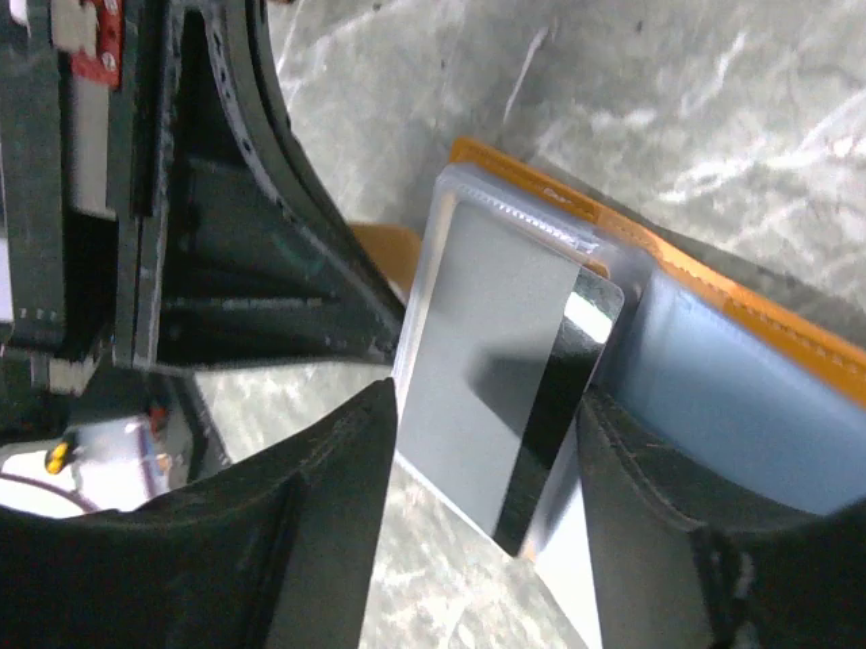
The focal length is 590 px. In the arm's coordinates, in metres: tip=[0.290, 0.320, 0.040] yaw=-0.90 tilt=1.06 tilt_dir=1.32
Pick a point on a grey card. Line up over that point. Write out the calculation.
Grey card: pixel (483, 326)
Where the gripper would land: (513, 389)
Offset right in the image ≈ -0.010 m
Offset up in the image ≈ 0.017 m
Image right, in the arm's axes = (cos(yaw), sin(yaw)) = (cos(-0.90), sin(-0.90)) = (0.622, -0.783)
Image up, in the arm's axes = (-sin(yaw), cos(yaw)) = (0.783, 0.622)
Move = offset right · image right + offset up · image up = -0.010 · (0.622, -0.783) + 0.017 · (0.783, 0.622) = (0.007, 0.018) m
Goal = tip + move = (0.290, 0.320) + (0.007, 0.018) = (0.297, 0.338) m
Distance to move = √(0.007² + 0.018²) = 0.019 m
Lined up already (within 0.02 m)? 0.019 < 0.02, so yes
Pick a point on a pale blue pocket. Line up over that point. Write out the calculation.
Pale blue pocket: pixel (761, 398)
Where the gripper would land: (513, 389)
Offset right in the image ≈ 0.062 m
Offset up in the image ≈ 0.008 m
Image right, in the arm's axes = (cos(yaw), sin(yaw)) = (cos(-0.90), sin(-0.90)) = (0.622, -0.783)
Image up, in the arm's axes = (-sin(yaw), cos(yaw)) = (0.783, 0.622)
Move = offset right · image right + offset up · image up = 0.062 · (0.622, -0.783) + 0.008 · (0.783, 0.622) = (0.045, -0.044) m
Goal = tip + move = (0.290, 0.320) + (0.045, -0.044) = (0.335, 0.276) m
Distance to move = √(0.045² + (-0.044)²) = 0.063 m
Lined up already (within 0.02 m)? 0.063 ≥ 0.02, so no
